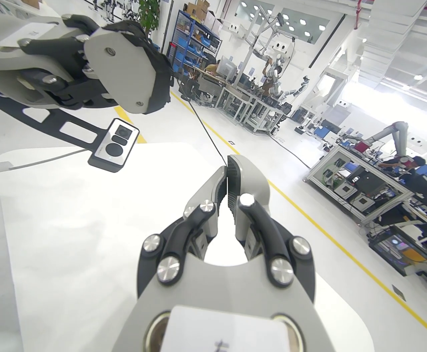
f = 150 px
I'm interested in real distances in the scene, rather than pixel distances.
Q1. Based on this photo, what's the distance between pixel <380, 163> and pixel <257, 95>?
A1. 304.4 cm

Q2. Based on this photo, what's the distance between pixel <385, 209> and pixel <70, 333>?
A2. 361.7 cm

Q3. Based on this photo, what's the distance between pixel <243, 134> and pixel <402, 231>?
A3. 310.9 cm

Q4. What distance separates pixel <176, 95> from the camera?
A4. 359.7 cm

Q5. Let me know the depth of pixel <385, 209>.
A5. 241.9 cm

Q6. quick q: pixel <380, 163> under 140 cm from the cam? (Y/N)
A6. N

